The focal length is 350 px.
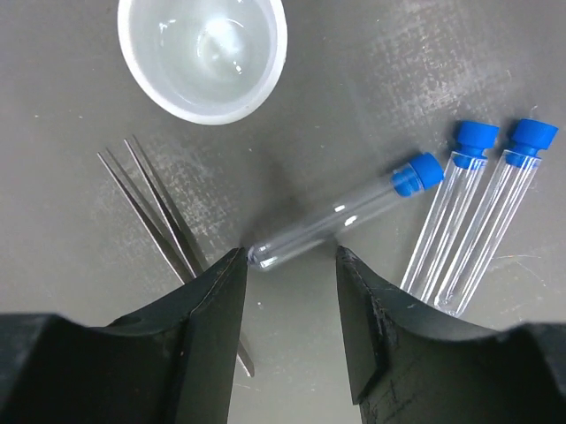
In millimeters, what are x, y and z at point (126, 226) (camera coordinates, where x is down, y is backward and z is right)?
(6, -150, -70)

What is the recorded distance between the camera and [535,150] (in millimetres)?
129

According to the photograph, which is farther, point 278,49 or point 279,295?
point 279,295

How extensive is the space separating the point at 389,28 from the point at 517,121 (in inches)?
2.44

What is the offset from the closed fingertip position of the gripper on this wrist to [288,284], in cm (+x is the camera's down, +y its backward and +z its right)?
(1.4, -0.9, 0.0)

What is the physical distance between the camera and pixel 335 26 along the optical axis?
0.12 meters

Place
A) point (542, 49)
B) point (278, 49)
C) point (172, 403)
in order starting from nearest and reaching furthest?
1. point (172, 403)
2. point (278, 49)
3. point (542, 49)

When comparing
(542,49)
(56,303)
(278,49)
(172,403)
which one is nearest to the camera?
(172,403)

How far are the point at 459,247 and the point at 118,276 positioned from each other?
15.4cm

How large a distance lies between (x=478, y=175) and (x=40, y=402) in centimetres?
15.1

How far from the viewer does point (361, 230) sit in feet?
0.49

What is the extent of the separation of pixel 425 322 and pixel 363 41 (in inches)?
3.98

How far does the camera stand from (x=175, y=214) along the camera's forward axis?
148 mm

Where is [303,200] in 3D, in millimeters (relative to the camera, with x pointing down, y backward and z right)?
(-5, -145, 7)

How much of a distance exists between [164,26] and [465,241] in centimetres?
14.1

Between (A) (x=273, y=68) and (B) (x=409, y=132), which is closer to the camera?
(A) (x=273, y=68)

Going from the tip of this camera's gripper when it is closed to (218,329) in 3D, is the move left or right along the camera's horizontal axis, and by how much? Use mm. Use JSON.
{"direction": "left", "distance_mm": 20}

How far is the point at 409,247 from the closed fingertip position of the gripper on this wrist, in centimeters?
5.3

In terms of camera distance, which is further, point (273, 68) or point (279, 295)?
point (279, 295)

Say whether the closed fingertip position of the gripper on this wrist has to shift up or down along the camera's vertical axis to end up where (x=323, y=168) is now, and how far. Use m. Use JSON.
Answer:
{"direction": "up", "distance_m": 0.037}

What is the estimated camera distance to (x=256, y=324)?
166 mm

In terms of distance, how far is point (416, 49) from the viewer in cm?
12.5

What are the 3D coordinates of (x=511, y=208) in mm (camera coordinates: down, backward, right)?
(-2, -145, 95)

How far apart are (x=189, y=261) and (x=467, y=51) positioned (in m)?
0.14

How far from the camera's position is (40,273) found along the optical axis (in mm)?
158

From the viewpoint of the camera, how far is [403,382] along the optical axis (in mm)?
62

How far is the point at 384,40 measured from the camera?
125mm
